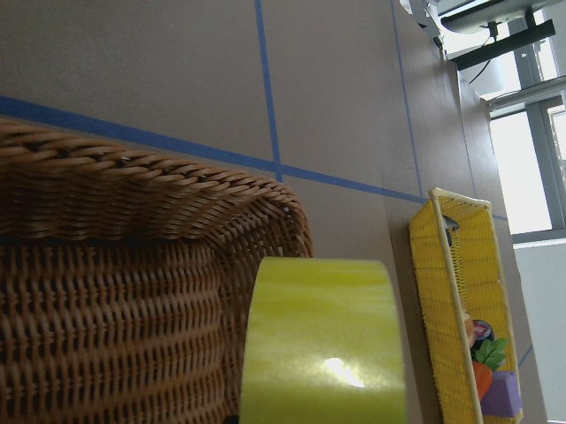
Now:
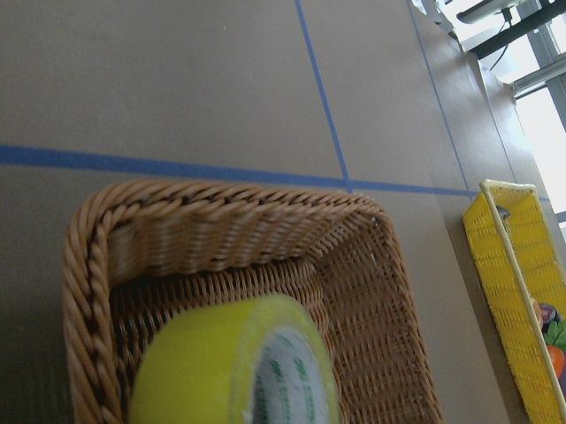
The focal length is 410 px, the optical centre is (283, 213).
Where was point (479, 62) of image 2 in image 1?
[459, 73]
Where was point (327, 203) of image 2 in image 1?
[222, 181]
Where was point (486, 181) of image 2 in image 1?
[437, 189]
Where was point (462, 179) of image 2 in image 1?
[416, 185]
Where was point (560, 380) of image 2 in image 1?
[483, 398]
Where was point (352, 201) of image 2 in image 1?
[257, 185]
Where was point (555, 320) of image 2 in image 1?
[489, 338]
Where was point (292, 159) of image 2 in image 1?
[213, 131]
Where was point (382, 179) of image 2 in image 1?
[323, 171]
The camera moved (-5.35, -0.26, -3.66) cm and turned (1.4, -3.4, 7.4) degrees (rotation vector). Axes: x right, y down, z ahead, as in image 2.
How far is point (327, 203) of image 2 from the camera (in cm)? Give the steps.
Same point in image 1: (222, 181)
Lens distortion: small
Without the rotation = (222, 181) rotated by (-1.4, 3.4, -7.4) degrees = (244, 198)
Disparity in x = 244 − 327 = -83 px
Pixels from centre = 244 − 283 = -39 px
Depth = (focal length × move right − pixels from centre × move ahead) ÷ disparity = (410 × (-5.35) − (-39) × (-3.66)) ÷ (-83) = (-2193.5 − 142.74) ÷ (-83) = -2336.24 ÷ (-83) = 28.1 cm
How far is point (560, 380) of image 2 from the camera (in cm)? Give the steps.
Same point in image 1: (483, 398)
Lens distortion: small
Without the rotation = (483, 398) rotated by (-1.4, 3.4, -7.4) degrees = (541, 386)
Disparity in x = 541 − 560 = -19 px
Pixels from centre = 541 − 283 = 258 px
Depth = (focal length × move right − pixels from centre × move ahead) ÷ disparity = (410 × (-5.35) − 258 × (-3.66)) ÷ (-19) = (-2193.5 − (-944.28)) ÷ (-19) = -1249.22 ÷ (-19) = 65.7 cm
